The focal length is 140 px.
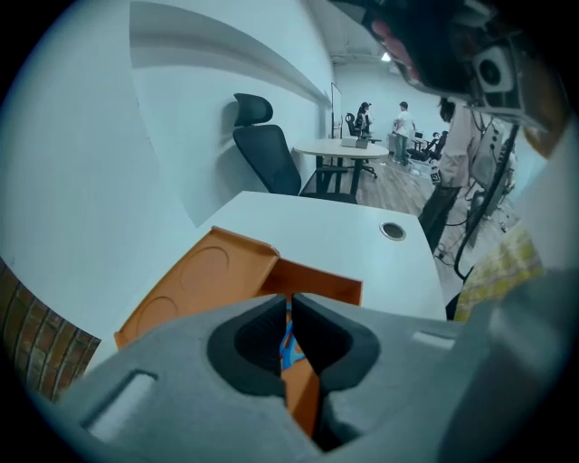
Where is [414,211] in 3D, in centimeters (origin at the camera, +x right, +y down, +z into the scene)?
(162.2, -22.3, 139.4)

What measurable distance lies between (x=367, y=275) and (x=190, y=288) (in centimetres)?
28.2

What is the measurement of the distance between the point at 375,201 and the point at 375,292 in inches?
71.23

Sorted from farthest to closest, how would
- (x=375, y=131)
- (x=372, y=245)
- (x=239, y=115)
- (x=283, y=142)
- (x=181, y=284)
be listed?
(x=375, y=131) → (x=283, y=142) → (x=239, y=115) → (x=372, y=245) → (x=181, y=284)

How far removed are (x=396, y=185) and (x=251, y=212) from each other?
2.49 m

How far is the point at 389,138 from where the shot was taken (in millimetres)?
2856

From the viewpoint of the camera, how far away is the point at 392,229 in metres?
0.28

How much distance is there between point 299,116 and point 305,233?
1742 mm

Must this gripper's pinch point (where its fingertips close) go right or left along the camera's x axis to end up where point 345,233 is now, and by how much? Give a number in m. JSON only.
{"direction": "right", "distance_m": 0.118}

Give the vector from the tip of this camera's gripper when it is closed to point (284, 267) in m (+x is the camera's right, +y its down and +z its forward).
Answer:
(-0.015, 0.003, 0.084)

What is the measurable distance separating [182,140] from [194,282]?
57.3cm

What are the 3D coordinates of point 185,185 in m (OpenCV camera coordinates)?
(-0.434, -0.178, 0.477)

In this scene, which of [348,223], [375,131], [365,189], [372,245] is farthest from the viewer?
[375,131]

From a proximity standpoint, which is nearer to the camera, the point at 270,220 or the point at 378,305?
the point at 378,305

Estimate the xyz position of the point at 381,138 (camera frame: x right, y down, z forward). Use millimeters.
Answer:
(2533, -2482, 2944)

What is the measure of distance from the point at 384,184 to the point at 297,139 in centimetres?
157.6

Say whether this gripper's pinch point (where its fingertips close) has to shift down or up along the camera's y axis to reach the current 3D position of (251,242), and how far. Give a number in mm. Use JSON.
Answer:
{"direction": "up", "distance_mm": 32}

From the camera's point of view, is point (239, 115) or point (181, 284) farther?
point (239, 115)

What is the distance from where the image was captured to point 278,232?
0.33 m

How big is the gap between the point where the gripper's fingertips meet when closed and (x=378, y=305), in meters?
0.16

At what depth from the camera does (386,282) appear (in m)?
0.20

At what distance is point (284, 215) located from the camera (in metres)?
0.37

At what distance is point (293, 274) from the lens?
0.638 ft

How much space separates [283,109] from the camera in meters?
1.05

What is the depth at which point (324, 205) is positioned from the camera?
1.271 feet

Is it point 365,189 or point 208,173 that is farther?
point 365,189

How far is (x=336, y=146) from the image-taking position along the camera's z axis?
119.2 centimetres
